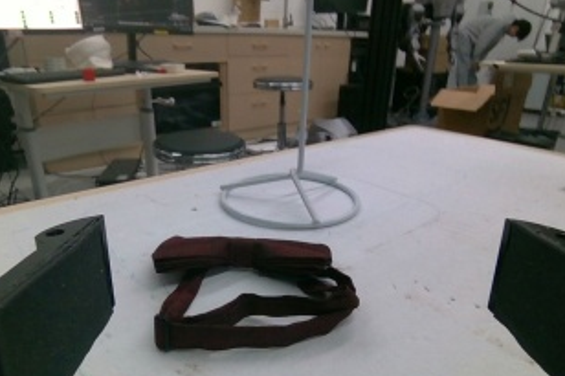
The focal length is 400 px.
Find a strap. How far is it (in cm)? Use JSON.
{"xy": [296, 261], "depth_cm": 25.2}
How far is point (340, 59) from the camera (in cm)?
326.0
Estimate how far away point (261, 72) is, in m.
2.922
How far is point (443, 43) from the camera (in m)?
3.516
